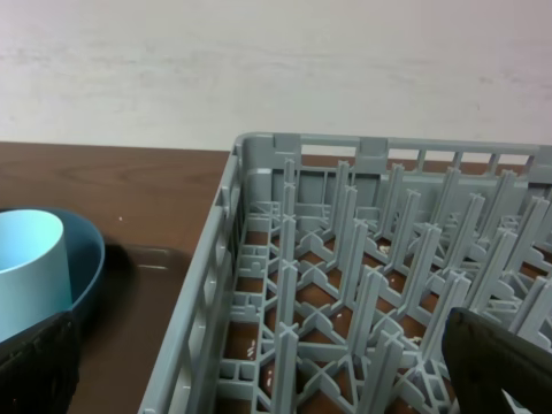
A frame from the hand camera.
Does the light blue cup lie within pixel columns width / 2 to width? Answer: no
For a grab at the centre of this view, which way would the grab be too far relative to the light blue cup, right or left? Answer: right
